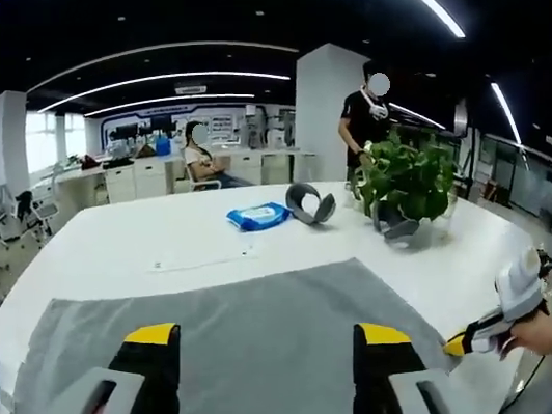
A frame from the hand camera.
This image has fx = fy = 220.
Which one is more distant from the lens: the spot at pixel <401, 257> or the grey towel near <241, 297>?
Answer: The spot at pixel <401, 257>.
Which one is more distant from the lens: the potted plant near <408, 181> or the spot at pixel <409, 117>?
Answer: The spot at pixel <409, 117>.
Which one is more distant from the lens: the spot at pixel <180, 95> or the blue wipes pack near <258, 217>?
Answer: The spot at pixel <180, 95>.
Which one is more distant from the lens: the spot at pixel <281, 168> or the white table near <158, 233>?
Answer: The spot at pixel <281, 168>.
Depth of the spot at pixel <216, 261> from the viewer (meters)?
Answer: About 0.460 meters.
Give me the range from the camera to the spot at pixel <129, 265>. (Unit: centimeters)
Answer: About 41.7 centimeters.
